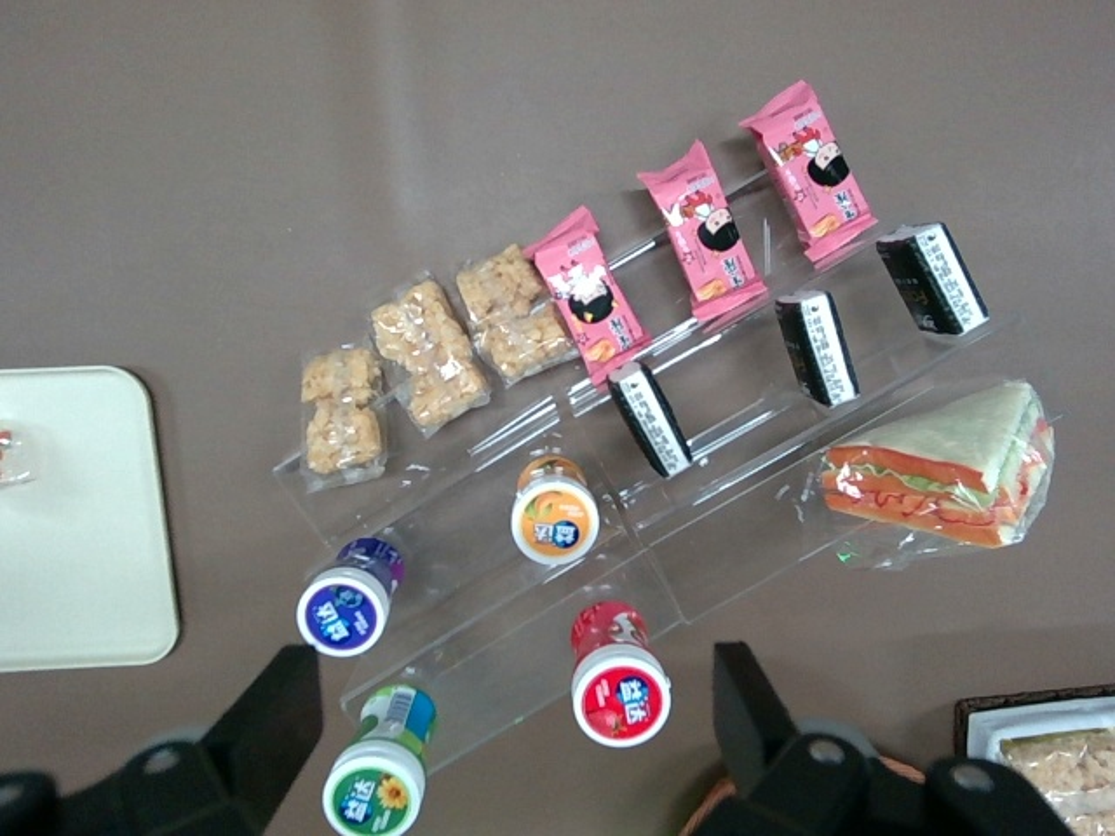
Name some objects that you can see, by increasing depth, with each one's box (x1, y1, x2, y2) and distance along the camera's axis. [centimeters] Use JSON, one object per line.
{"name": "wrapped sandwich", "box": [821, 381, 1054, 547], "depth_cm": 34.0}
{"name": "black rectangular snack package", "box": [876, 223, 988, 336], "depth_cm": 43.2}
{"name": "black rectangular snack package", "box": [775, 291, 859, 408], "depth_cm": 43.3}
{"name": "black rectangular snack package", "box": [608, 362, 692, 477], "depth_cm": 43.8}
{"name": "pink snack packet", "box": [740, 80, 876, 263], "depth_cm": 49.1}
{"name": "pink snack packet", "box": [638, 141, 767, 322], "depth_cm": 50.3}
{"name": "pink snack packet", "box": [524, 206, 650, 387], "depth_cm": 50.6}
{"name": "white tray", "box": [0, 366, 179, 671], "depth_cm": 58.7}
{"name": "clear plastic tray", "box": [275, 174, 1016, 770], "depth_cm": 60.3}

